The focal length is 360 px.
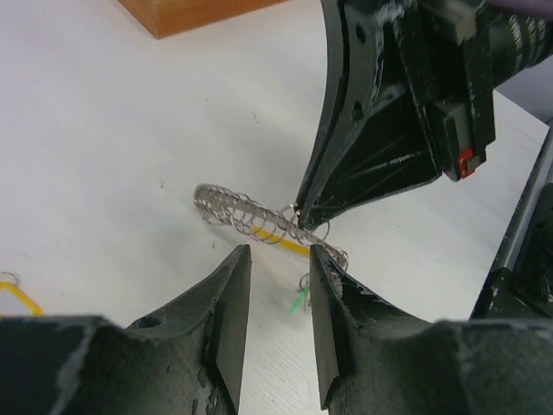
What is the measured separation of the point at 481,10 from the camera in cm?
11.6

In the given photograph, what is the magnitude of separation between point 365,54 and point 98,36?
0.402 m

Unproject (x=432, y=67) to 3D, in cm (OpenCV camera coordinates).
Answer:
(6.5, -5.8, 14.4)

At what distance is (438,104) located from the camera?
0.147 meters

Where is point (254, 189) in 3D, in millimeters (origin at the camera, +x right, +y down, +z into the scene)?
(-22, -18, 358)

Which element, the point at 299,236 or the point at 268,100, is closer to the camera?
the point at 299,236

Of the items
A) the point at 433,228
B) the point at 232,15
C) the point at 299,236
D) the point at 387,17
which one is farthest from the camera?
the point at 232,15

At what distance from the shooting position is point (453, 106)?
0.144 meters

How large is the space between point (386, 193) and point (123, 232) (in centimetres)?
22.3

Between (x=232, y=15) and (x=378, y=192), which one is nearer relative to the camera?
(x=378, y=192)

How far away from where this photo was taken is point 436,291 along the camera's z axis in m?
0.346

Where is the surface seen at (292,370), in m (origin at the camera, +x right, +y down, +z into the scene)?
(0.013, 0.129, 0.279)

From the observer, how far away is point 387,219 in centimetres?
37.6

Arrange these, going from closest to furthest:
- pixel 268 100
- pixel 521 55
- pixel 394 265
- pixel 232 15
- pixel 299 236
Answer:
pixel 521 55 → pixel 299 236 → pixel 394 265 → pixel 268 100 → pixel 232 15

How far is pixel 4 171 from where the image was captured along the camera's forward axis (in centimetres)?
31.0

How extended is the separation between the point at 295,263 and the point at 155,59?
0.964ft

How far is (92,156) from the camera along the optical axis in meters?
0.336

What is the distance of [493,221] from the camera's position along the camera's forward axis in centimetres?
41.2

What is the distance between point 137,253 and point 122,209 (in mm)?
46

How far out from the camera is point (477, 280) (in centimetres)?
36.3

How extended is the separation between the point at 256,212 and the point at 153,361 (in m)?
0.185

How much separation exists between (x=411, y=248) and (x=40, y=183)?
357 mm

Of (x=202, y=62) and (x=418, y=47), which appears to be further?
(x=202, y=62)
